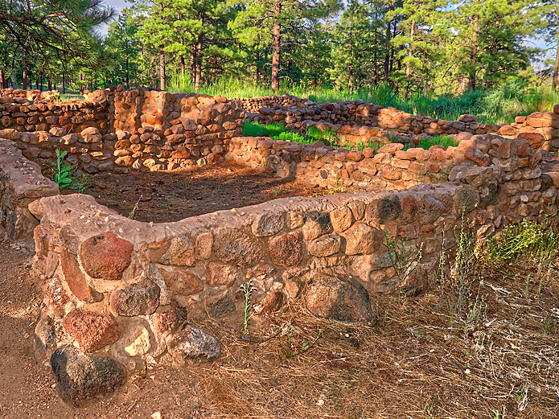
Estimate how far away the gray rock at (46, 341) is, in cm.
265.4
